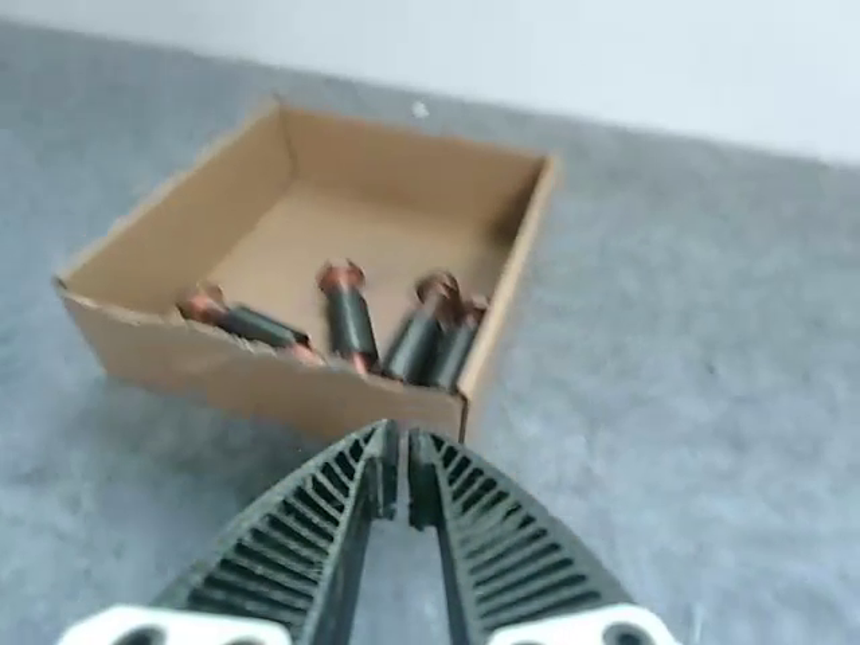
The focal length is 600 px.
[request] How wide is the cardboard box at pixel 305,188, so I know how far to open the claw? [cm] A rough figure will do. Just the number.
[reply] 16
